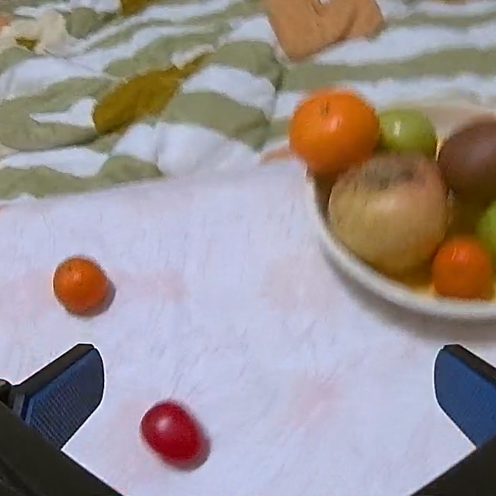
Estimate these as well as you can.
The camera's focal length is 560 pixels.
### Between the kiwi and the small red tomato @ (171, 432), which would min() with key set to pixel x return, the kiwi or the small red tomato @ (171, 432)?
the small red tomato

### Name the side of the brownish apple where the small red tomato @ (171, 432) isn't, right or left.
right

### Scanning this image right to left, as in Arabic, would you reach the kiwi after or before the centre?
before

### Suppose a robot must pull the brownish apple, not push it, so it ends up further off-centre in the image. Which side of the brownish apple should the gripper hold, right or left?
right

### Scanning this photo from bottom to top, which of the small red tomato @ (171, 432) or the kiwi do you reach last?
the kiwi

